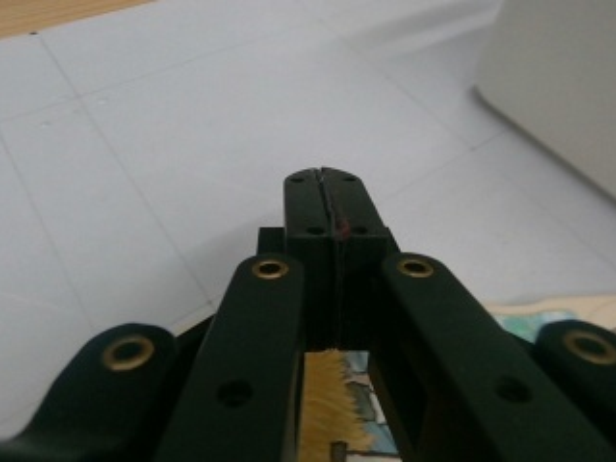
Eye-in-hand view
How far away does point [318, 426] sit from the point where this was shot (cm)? 9.8
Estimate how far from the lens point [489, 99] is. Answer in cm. 18.0
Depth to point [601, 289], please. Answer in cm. 14.3
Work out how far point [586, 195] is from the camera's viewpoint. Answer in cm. 16.7
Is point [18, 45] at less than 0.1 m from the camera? no
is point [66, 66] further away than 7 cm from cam yes
